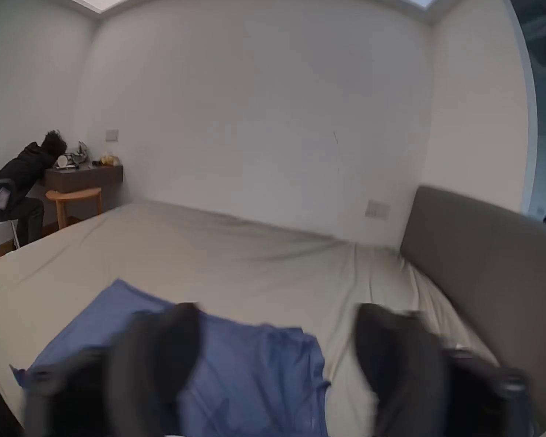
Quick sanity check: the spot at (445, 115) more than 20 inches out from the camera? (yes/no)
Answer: Yes.
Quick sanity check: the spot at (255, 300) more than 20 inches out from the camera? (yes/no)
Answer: Yes.
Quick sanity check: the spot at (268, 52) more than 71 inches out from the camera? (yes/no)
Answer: No.
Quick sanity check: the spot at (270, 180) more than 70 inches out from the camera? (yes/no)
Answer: No.
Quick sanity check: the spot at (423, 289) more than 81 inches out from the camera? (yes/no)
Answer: No.
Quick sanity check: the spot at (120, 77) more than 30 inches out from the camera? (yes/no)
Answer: Yes.
